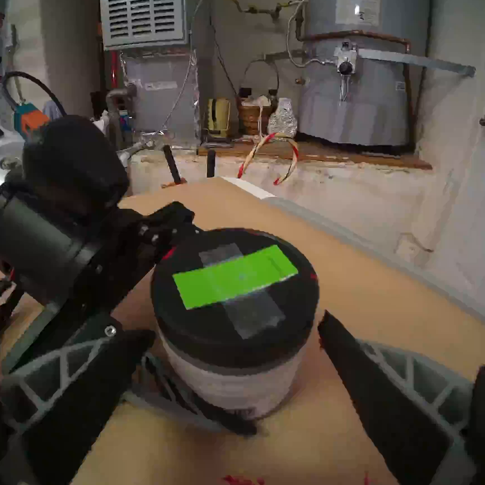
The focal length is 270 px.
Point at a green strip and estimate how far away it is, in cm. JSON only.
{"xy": [242, 275], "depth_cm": 11.8}
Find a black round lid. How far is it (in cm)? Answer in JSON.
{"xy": [203, 333], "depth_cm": 9.8}
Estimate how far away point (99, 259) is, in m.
0.125
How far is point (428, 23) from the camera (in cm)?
100.1
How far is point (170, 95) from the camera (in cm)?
121.8
